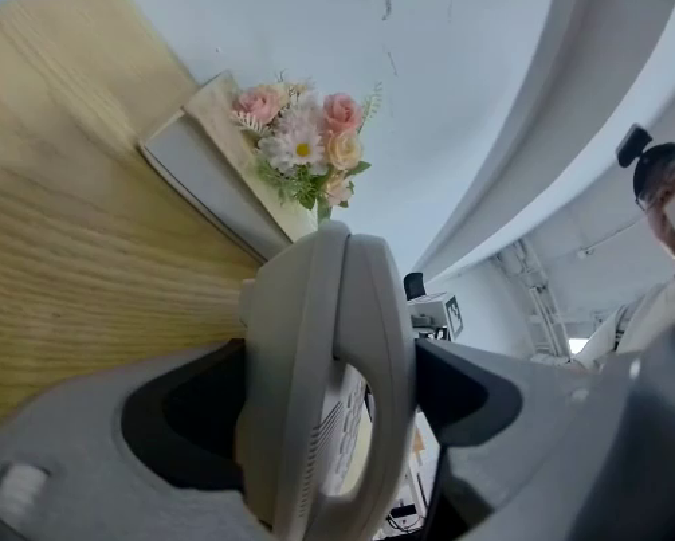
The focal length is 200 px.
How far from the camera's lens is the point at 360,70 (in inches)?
7.84

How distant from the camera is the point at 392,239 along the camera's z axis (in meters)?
0.921

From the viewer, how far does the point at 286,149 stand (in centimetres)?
13.1

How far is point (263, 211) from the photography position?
0.152 m

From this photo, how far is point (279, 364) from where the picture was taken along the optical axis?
71 millimetres

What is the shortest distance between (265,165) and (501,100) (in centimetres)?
53.3

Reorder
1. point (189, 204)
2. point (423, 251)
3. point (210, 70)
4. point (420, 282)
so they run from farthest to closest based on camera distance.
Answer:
point (423, 251)
point (420, 282)
point (210, 70)
point (189, 204)

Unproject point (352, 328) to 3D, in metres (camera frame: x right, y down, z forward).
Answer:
(0.005, 0.020, 0.068)

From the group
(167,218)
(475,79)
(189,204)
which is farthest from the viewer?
(475,79)

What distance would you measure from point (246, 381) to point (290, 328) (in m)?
0.035

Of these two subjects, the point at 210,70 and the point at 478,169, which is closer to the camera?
the point at 210,70

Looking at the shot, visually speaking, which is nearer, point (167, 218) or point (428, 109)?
point (167, 218)

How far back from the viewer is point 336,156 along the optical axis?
16.7 centimetres

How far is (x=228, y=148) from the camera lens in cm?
10.6

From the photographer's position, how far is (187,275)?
0.107m

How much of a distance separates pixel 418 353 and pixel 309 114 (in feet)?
0.658

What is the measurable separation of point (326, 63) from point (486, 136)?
0.473m

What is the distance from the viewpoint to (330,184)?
19.9 centimetres

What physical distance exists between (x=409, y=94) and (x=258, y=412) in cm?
42.2

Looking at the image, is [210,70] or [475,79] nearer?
[210,70]

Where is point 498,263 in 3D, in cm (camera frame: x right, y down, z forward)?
(266.3, -4.1, 285.4)

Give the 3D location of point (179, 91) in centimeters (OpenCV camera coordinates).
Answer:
(-15.5, -16.6, 11.9)

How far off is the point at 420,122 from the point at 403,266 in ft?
4.746
